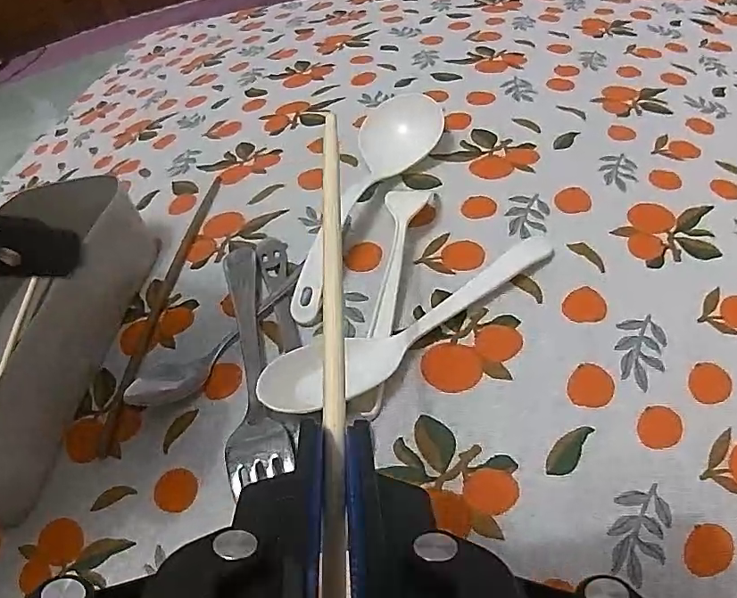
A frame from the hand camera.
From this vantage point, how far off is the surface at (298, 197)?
About 33.2cm

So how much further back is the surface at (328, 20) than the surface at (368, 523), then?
About 46.1cm

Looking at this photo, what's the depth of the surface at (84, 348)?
About 25.9cm

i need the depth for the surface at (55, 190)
About 31.8cm

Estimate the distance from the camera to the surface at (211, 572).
About 7.1cm

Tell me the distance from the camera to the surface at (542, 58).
About 40.0cm

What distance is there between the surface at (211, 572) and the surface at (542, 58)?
About 43.6cm

